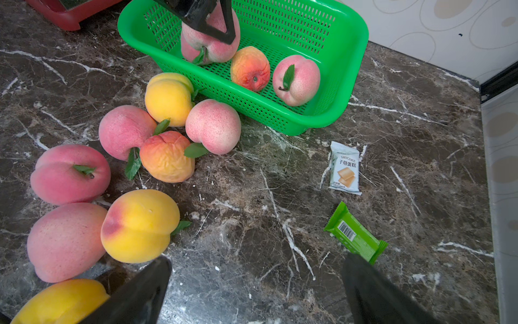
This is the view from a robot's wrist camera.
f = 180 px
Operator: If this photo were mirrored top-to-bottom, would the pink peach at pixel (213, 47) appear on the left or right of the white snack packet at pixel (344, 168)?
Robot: Left.
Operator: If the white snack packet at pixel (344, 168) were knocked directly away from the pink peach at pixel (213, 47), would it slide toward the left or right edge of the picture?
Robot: Right.
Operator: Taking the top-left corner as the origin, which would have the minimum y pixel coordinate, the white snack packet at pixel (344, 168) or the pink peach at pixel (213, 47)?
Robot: The pink peach.
